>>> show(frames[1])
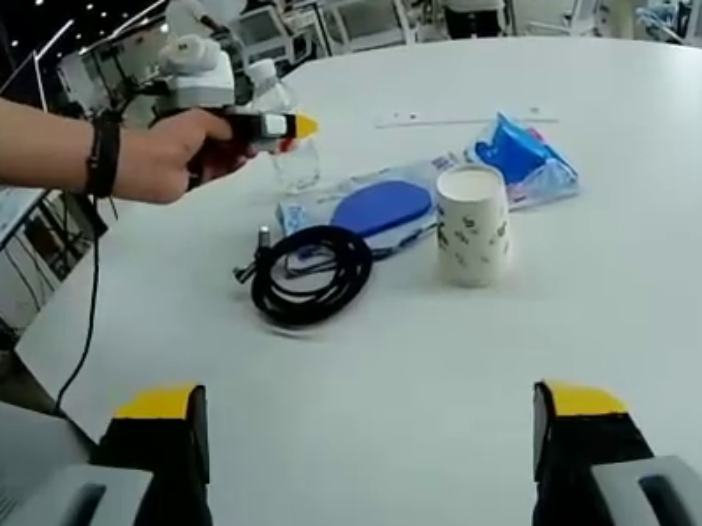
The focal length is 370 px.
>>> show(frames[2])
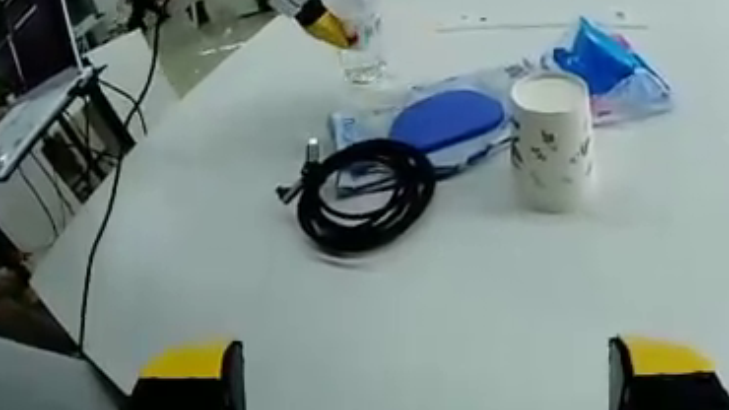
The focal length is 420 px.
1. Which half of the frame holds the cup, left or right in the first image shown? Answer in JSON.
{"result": "right"}
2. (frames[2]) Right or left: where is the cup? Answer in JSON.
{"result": "right"}
